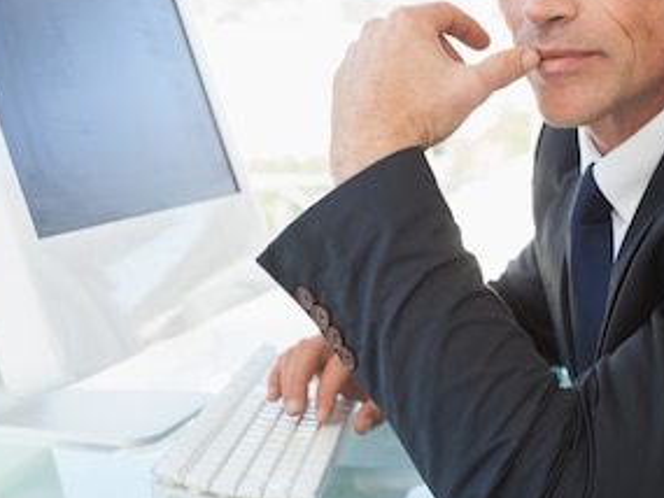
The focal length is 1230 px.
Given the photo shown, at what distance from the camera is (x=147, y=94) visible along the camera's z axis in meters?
1.35

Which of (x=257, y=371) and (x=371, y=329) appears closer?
(x=371, y=329)

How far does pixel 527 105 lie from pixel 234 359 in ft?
11.5

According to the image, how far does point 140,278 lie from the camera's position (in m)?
1.21

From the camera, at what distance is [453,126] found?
102cm

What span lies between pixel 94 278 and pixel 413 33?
0.36 meters

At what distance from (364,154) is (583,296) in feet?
1.20

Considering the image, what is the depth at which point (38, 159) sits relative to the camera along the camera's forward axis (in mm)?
1092

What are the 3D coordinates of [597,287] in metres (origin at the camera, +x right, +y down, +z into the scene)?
(0.26, 0.04, 1.21)

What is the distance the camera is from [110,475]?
1.25 metres

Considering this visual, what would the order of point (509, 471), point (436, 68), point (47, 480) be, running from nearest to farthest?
point (509, 471)
point (436, 68)
point (47, 480)

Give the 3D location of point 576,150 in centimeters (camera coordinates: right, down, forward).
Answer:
(29, -12, 145)

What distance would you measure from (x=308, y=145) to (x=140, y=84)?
13.0 ft

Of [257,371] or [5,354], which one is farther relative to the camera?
[257,371]

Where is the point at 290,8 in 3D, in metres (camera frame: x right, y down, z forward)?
(-0.18, -1.04, 5.28)

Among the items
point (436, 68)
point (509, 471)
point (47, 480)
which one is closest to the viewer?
point (509, 471)

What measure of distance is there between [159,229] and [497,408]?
0.53 m

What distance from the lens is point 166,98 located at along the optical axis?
1.40 metres

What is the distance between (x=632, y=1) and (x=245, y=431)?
56 cm

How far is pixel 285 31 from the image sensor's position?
5.31m

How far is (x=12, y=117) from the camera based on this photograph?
1064 millimetres

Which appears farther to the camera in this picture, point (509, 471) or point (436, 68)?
point (436, 68)

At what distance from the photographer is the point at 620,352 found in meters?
0.89
